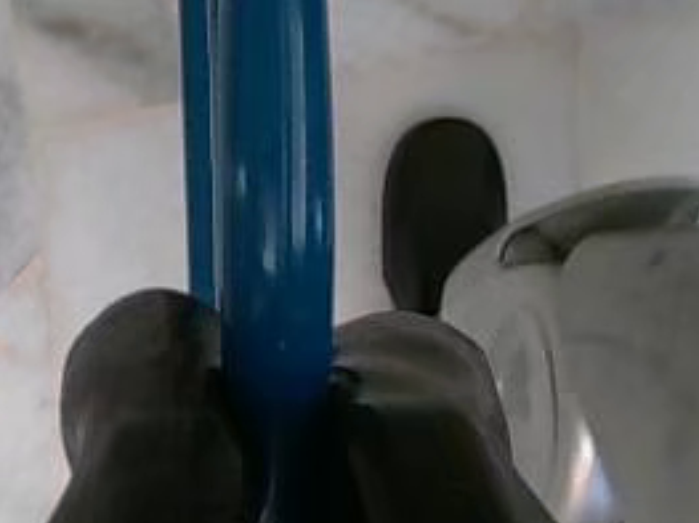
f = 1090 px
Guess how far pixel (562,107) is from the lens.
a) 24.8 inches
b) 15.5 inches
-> a
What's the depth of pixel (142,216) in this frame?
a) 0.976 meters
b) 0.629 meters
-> b
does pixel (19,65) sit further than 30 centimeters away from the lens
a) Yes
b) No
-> a
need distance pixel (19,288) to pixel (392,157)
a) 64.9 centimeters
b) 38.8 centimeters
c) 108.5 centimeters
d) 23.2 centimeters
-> d
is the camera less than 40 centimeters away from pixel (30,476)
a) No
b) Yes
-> a
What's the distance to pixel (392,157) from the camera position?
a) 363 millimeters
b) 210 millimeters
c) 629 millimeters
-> c
